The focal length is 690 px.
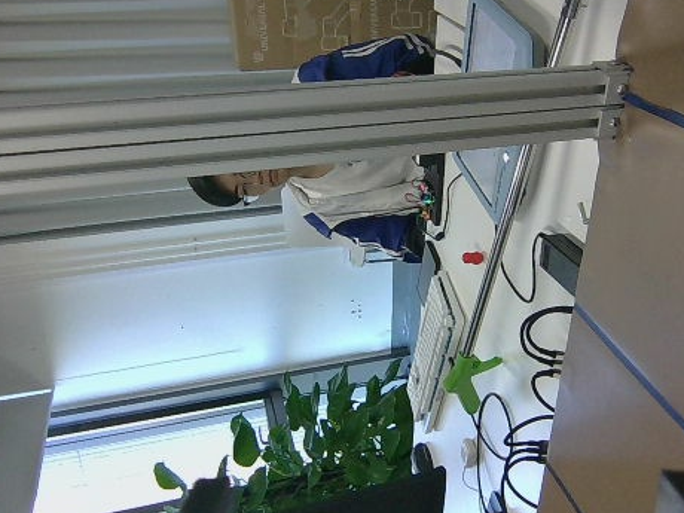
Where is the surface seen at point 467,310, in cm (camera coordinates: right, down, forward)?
(22.9, 9.8, 125.1)

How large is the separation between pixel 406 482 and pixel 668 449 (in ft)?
1.67

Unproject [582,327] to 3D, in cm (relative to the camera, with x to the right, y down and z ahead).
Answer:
(25.9, 7.7, 73.2)

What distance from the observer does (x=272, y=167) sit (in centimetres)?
54.3

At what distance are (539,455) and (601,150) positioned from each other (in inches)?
18.92

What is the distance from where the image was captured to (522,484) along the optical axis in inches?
40.79

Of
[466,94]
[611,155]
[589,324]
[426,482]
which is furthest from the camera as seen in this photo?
[426,482]

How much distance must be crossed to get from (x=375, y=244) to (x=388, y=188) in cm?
17.3

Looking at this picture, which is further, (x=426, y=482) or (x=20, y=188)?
(x=426, y=482)

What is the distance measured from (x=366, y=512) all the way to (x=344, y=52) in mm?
1017

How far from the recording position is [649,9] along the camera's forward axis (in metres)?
0.55

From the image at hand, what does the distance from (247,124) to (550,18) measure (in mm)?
504

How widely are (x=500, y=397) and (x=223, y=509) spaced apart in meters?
1.08

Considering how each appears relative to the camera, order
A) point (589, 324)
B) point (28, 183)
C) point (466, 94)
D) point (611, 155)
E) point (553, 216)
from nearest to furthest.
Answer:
point (28, 183)
point (466, 94)
point (611, 155)
point (589, 324)
point (553, 216)

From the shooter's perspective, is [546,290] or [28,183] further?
[546,290]

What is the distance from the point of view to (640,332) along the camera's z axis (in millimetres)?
630

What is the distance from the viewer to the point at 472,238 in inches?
46.91

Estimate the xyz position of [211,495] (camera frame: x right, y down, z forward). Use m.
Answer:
(-0.025, 0.047, 0.138)

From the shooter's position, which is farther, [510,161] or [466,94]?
[510,161]

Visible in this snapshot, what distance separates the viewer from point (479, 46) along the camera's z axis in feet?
3.23

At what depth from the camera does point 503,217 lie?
3.006 feet

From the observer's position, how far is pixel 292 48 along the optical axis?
2878mm

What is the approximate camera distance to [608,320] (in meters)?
0.68
